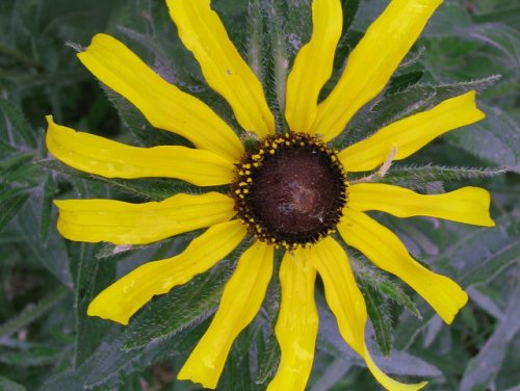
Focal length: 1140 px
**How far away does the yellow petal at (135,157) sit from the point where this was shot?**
about 17 cm

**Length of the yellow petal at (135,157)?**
about 3 cm

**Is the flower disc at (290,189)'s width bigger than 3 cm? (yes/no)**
no

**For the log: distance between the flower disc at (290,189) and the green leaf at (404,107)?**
about 2 cm

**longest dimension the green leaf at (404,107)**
about 3 cm

